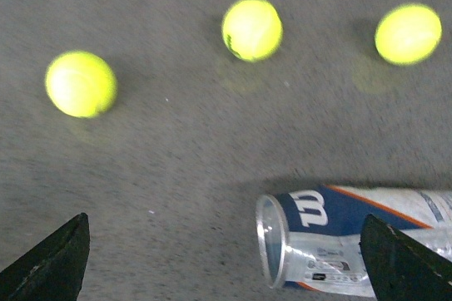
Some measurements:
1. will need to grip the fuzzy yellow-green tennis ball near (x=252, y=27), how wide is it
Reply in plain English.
The true width of the fuzzy yellow-green tennis ball near (x=252, y=27) is 6.6cm.
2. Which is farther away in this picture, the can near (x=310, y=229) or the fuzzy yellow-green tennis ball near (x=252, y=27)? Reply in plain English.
Given the can near (x=310, y=229) and the fuzzy yellow-green tennis ball near (x=252, y=27), the farther one from the lens is the fuzzy yellow-green tennis ball.
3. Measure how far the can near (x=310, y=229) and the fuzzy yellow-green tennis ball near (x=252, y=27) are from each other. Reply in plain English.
Between the can near (x=310, y=229) and the fuzzy yellow-green tennis ball near (x=252, y=27), the distance is 23.0cm.
